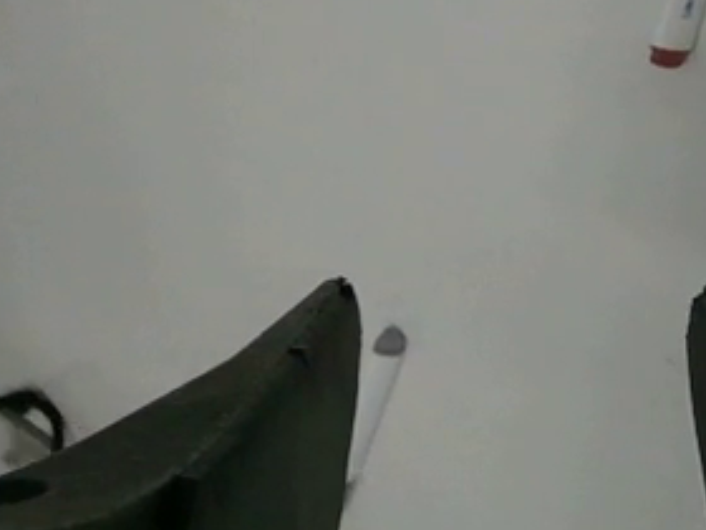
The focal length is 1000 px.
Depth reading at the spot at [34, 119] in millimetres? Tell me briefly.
622 mm.
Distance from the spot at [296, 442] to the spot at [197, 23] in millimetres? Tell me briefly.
Around 380 mm, point to point.
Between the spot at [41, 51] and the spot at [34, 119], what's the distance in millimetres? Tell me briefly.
About 48 mm, straight-line.
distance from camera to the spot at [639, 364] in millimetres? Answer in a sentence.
Its depth is about 330 mm.
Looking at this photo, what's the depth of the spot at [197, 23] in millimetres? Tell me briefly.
465 mm from the camera.
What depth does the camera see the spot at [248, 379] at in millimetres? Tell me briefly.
Roughly 109 mm.
